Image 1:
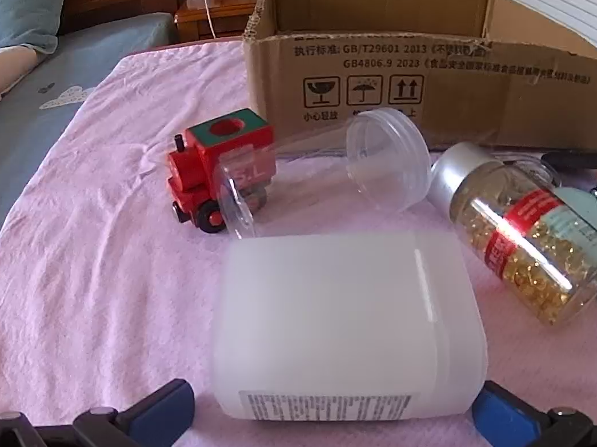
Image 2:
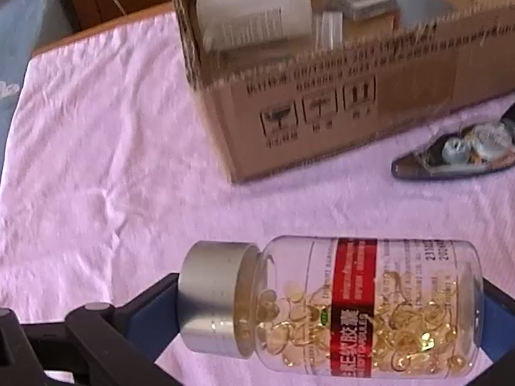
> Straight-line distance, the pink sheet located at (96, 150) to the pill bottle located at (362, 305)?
25.8 cm.
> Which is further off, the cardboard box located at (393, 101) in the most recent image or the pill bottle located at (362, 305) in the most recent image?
The cardboard box.
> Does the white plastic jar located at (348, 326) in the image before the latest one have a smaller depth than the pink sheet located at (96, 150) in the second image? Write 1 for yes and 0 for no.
1
